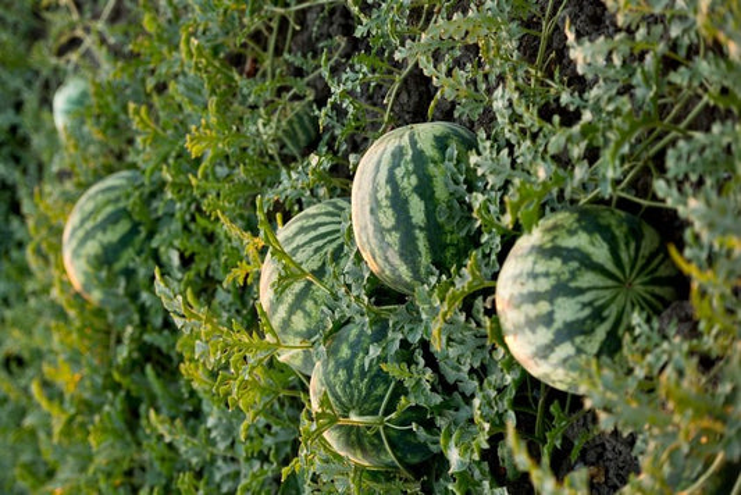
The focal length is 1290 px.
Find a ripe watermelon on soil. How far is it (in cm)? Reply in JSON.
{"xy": [580, 289], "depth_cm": 157.6}
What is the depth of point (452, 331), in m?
1.786
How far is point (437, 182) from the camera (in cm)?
180.5
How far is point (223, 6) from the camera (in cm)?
233.0
